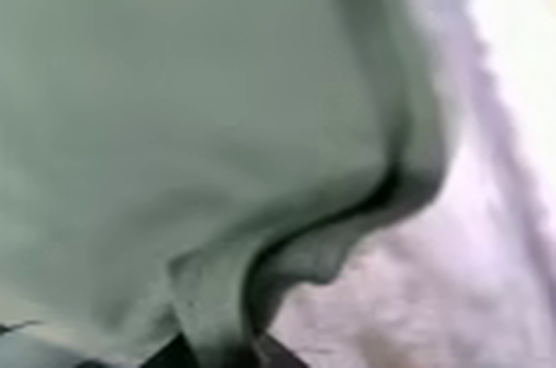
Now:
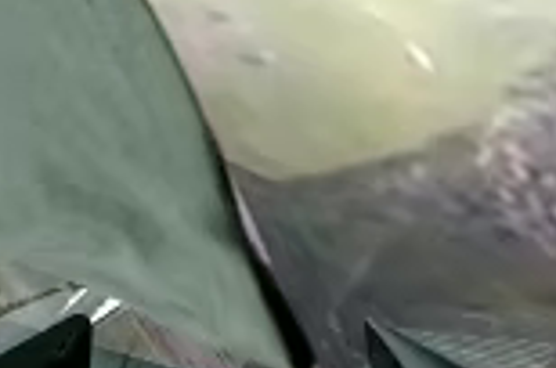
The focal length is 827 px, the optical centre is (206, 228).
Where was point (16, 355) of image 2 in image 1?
on the gripper
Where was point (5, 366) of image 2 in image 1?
on the gripper
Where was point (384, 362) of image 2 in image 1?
on the gripper
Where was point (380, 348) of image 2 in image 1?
on the gripper
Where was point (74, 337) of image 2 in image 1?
on the gripper
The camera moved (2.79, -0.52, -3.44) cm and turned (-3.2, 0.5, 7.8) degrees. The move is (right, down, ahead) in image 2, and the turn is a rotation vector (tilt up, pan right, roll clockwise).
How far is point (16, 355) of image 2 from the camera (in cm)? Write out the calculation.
Same point in image 1: it moves with the camera, so can't triangulate
Depth by eye ≈ 14.2 cm
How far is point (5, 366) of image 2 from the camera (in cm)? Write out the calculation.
Same point in image 1: it moves with the camera, so can't triangulate
Depth by eye ≈ 13.7 cm
